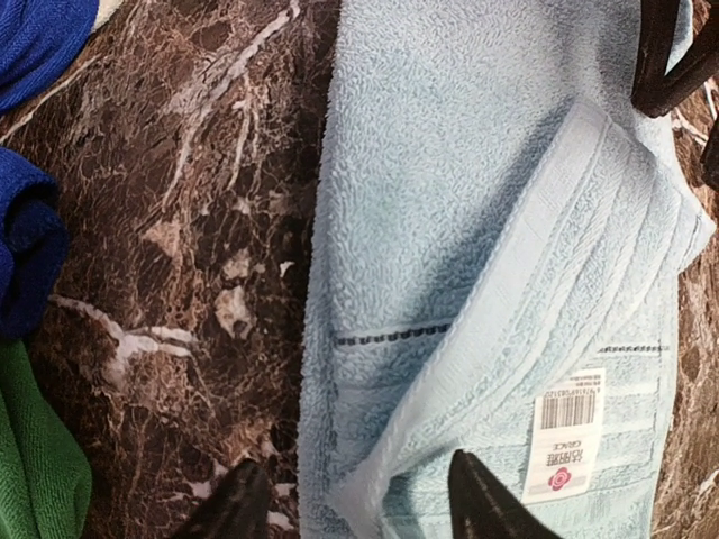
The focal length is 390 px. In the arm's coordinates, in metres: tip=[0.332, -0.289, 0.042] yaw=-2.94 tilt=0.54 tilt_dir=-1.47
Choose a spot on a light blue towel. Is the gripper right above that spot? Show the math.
Light blue towel: pixel (510, 224)
Where the gripper would land: (359, 474)
Error right in the picture ~ 0.042 m
Error up in the picture ~ 0.066 m
Picture right, in the arm's axes = (cos(yaw), sin(yaw)) = (cos(-2.94), sin(-2.94)) = (-0.980, -0.200)
Picture up, in the arm's axes = (-sin(yaw), cos(yaw)) = (0.200, -0.980)
Move = error right * picture right + error up * picture up = 0.042 * (-0.980, -0.200) + 0.066 * (0.200, -0.980) = (-0.028, -0.073) m
Goal = tip + move = (0.332, -0.289) + (-0.028, -0.073) = (0.304, -0.362) m
Distance to move = sqrt((-0.028)**2 + (-0.073)**2) = 0.078 m
Lined up (within 0.02 m)? 0.078 >= 0.02, so no
